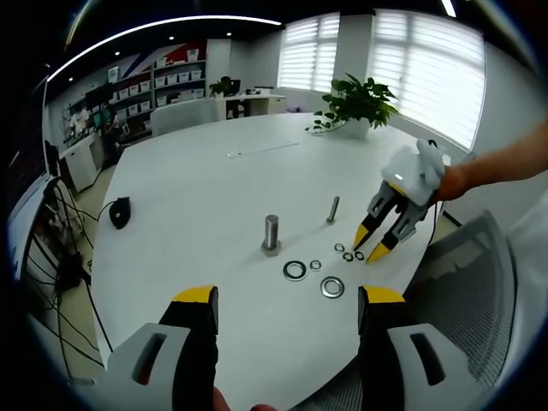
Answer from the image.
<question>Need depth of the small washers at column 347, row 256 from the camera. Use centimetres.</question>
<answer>About 28.8 centimeters</answer>
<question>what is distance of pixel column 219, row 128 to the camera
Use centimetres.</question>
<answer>About 84.0 centimeters</answer>
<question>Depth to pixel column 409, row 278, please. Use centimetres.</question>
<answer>About 24.9 centimeters</answer>
